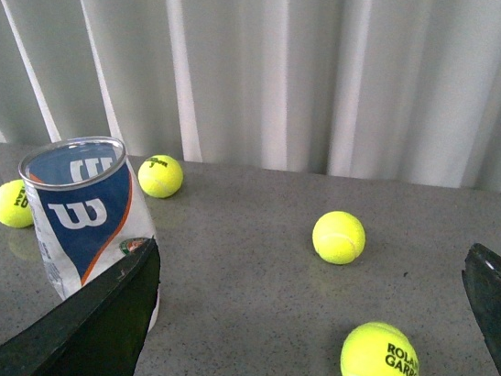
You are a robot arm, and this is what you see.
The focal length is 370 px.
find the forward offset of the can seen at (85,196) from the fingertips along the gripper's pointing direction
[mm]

144 millimetres.

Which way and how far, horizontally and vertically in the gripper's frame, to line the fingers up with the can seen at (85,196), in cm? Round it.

15 centimetres left / 8 centimetres down.

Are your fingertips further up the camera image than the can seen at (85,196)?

No.

